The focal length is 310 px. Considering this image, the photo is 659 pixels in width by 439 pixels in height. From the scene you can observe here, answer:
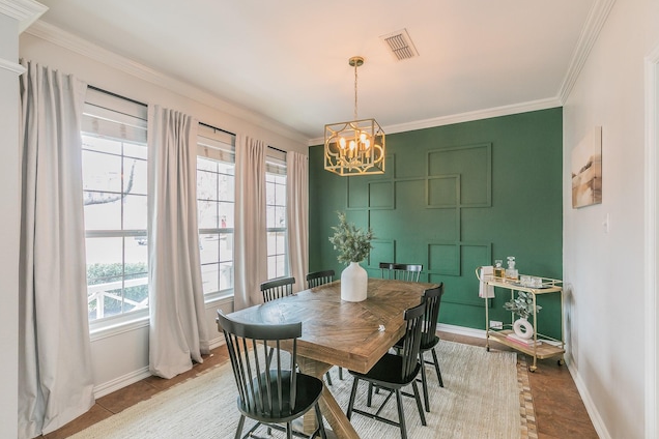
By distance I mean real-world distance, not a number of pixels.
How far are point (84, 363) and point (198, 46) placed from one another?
263cm

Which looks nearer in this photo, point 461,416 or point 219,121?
point 461,416

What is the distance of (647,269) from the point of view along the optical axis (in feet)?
4.74

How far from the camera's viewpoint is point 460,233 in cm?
398

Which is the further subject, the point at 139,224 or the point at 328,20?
the point at 139,224

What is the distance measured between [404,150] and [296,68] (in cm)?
213

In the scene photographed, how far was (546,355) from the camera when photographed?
2.92m

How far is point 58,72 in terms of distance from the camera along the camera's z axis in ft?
7.26

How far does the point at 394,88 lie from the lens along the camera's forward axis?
3.19 m

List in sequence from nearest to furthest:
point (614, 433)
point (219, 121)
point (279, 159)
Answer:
point (614, 433)
point (219, 121)
point (279, 159)

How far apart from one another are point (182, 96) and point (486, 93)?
3.22 metres

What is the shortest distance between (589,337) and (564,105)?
2415mm

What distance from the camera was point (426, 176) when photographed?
4.20m

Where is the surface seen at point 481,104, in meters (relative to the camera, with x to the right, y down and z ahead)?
(1.79, -1.36, 3.61)

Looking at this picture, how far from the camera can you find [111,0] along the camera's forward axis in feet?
6.32

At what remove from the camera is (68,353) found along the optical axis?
2.25 meters

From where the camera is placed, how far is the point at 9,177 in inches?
68.9

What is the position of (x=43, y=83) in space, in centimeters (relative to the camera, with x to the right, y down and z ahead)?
(-202, -96, 215)

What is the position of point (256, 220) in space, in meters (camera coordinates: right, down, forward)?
(-0.93, 0.01, 3.90)

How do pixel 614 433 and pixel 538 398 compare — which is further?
pixel 538 398

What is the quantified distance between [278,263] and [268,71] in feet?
8.76

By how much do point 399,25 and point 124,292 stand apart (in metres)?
3.17

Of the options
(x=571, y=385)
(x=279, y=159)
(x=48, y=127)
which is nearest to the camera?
(x=48, y=127)
